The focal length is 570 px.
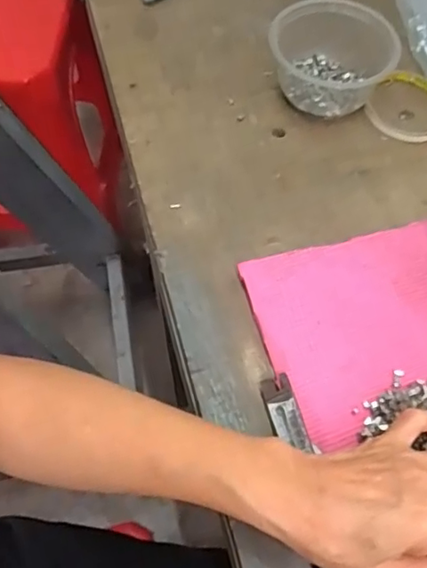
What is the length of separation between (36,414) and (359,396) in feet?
0.704

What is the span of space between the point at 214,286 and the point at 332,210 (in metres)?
0.125

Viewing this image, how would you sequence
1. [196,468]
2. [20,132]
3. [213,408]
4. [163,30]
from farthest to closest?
[20,132], [163,30], [213,408], [196,468]

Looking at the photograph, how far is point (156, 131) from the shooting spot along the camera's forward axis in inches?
20.74

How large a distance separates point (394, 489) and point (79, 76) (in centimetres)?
119.5

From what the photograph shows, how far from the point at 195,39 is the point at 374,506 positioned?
0.471m

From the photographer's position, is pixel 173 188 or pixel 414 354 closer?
pixel 414 354

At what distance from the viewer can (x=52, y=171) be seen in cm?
84.2

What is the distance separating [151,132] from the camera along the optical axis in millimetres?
524

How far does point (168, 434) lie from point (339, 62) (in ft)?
1.342

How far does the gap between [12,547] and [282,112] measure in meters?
0.478

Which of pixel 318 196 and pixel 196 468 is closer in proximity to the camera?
pixel 196 468

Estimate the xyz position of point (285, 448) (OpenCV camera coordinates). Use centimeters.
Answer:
(4.2, 9.7, 33.6)

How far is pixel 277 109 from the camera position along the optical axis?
0.543m

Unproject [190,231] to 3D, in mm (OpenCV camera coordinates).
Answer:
(-18, -43, 475)

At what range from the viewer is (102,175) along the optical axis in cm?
117.1

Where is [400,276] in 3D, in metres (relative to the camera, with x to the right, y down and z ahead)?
(0.149, -0.006, 0.446)

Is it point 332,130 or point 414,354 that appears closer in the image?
point 414,354

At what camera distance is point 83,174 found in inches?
45.24

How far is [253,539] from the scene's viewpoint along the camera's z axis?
36.8 cm

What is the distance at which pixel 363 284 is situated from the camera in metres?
0.442

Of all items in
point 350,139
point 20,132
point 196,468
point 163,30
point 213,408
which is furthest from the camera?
point 20,132

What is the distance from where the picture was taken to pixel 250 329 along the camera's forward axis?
433mm
